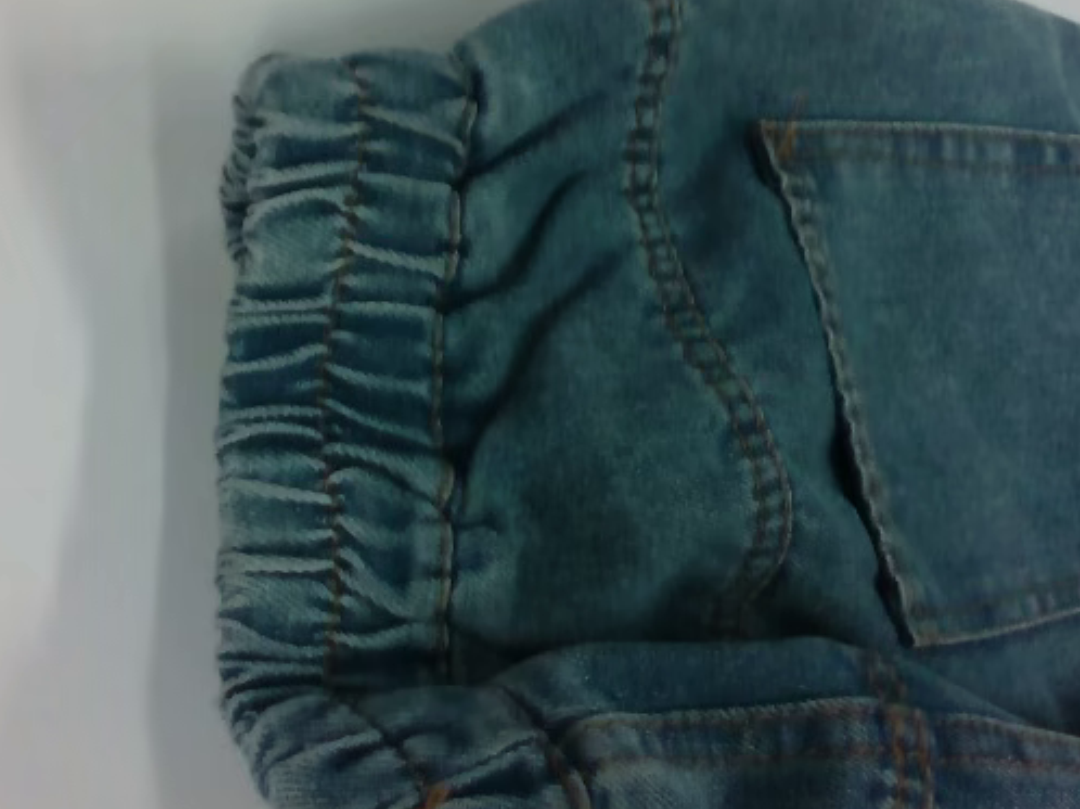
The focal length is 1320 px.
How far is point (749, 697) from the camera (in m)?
0.234
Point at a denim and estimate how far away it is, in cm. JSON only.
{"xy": [686, 434], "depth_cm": 24.1}
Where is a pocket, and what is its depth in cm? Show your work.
Location: (979, 257)
Opposite edges: (939, 126), (1071, 611)
Span in the image = √((1071 − 939)² + (611 − 126)²) = 503 px
Actual span ≈ 11.5 cm
Distance = focal length × actual span ÷ span in the image = 1320 × 11.5 ÷ 503 = 30.2 cm
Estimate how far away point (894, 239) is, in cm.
30.3
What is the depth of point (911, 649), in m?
0.267
